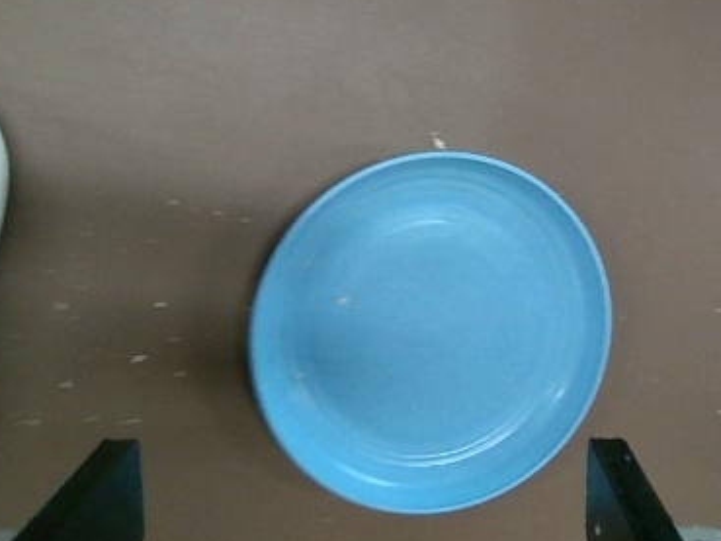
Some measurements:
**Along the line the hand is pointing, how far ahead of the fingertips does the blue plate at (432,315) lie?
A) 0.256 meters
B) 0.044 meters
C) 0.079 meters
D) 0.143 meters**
A

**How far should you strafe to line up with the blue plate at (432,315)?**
right: 0.019 meters

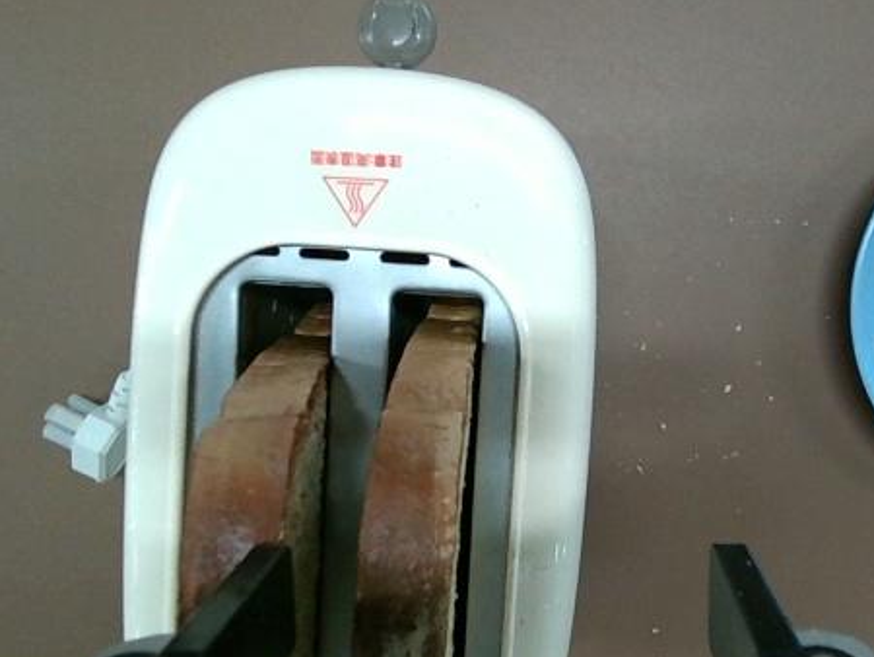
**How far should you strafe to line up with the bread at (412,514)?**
left: 0.016 meters

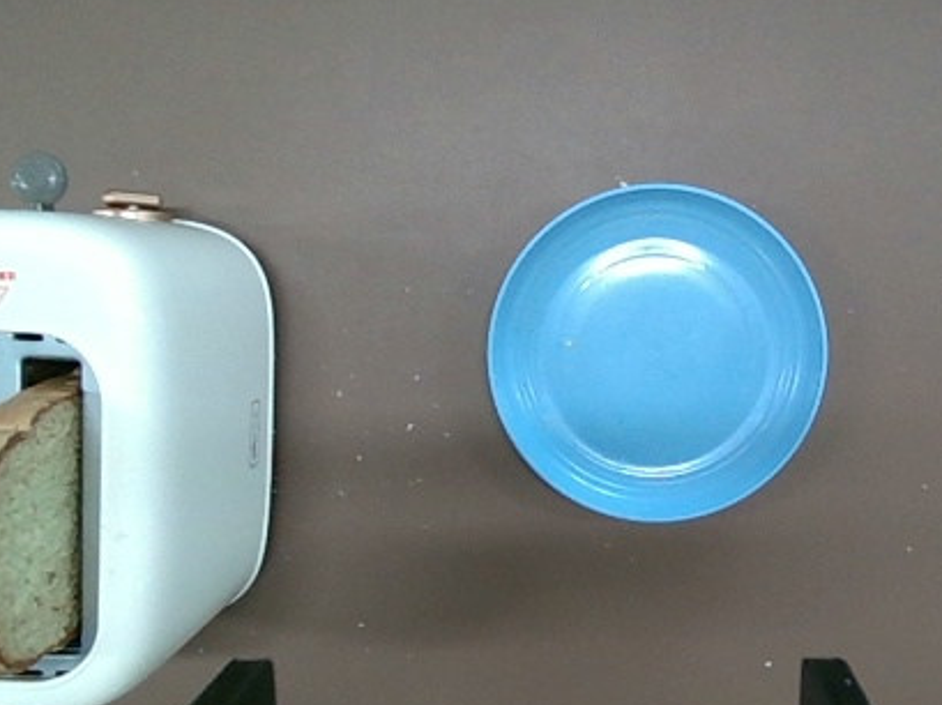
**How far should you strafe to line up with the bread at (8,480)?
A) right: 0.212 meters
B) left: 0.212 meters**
B

